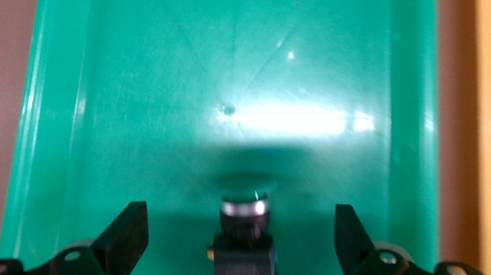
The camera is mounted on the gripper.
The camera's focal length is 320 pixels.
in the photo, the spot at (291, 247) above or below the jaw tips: below
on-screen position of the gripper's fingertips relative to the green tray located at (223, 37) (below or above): below
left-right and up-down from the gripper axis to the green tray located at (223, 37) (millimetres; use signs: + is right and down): (-17, -93)
